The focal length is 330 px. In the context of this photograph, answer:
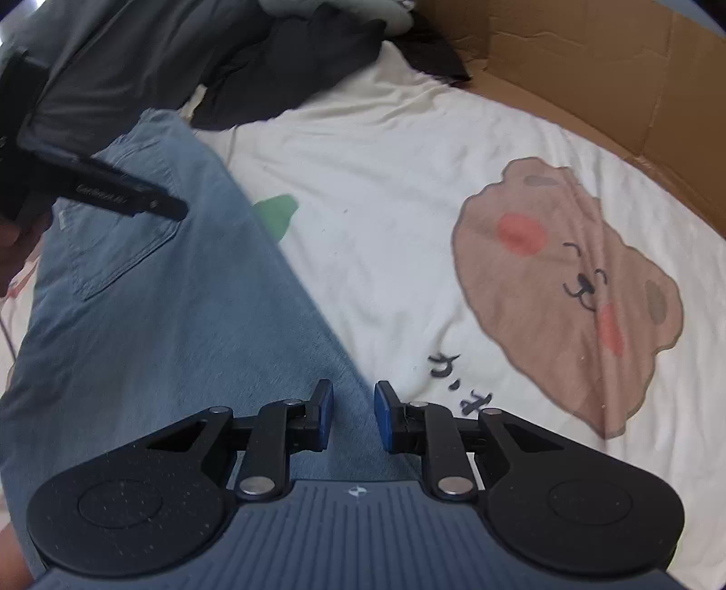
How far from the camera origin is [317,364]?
17.4cm

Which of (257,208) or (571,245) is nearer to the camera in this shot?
(571,245)

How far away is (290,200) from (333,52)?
219mm

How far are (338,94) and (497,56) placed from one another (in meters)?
0.305

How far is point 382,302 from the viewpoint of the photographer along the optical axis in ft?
0.662

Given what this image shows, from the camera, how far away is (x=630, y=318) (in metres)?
0.167

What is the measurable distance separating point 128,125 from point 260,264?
466mm

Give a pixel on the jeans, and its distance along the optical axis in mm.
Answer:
(150,344), 201 mm

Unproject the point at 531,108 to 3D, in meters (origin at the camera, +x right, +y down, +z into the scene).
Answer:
(0.242, -0.270, 0.364)

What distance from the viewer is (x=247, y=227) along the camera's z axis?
0.775 feet

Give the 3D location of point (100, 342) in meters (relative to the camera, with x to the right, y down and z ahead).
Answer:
(-0.201, 0.032, 0.205)

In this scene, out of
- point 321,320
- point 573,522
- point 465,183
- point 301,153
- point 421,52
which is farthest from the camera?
point 421,52

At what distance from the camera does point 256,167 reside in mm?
305

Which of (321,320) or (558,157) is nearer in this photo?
(321,320)

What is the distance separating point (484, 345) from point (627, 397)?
98 millimetres

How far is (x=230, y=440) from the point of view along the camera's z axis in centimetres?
8.0

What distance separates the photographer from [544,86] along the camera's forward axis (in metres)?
0.367

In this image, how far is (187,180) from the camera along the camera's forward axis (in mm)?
268
